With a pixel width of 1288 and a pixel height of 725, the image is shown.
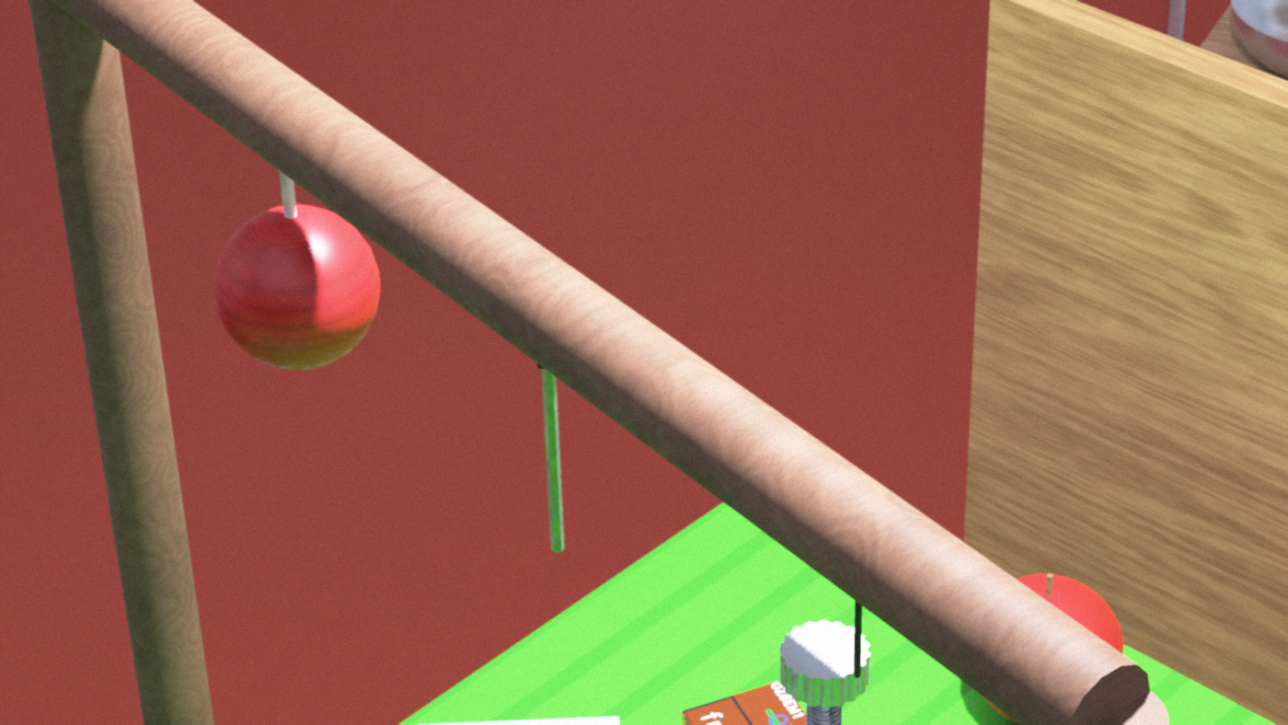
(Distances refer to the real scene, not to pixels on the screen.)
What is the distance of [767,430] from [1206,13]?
9.186 feet

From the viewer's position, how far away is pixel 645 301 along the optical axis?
9.426ft

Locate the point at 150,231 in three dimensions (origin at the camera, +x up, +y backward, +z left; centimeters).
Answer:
(13.2, -299.7, 49.6)

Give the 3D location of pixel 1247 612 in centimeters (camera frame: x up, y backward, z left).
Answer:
(-12.1, -144.0, -29.1)

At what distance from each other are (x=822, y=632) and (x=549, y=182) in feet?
8.00

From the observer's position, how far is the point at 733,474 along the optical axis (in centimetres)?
61.4

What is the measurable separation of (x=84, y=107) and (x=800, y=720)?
1.507ft

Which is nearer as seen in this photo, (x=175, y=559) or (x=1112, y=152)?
(x=175, y=559)

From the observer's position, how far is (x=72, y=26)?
0.82 m

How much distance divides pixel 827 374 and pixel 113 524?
1870 millimetres

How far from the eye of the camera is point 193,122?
3.17 m

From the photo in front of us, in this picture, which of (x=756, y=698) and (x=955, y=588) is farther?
(x=756, y=698)

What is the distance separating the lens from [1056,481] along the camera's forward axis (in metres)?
1.49

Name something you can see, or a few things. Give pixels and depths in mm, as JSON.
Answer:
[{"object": "ball", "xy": [296, 288], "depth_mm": 754}]

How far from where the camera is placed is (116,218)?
857 mm

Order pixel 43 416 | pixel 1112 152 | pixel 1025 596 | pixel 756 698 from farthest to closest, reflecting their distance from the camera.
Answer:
pixel 43 416 > pixel 1112 152 > pixel 756 698 > pixel 1025 596

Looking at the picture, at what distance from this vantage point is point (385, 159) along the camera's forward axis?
2.321 feet

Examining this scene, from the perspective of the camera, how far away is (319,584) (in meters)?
2.53
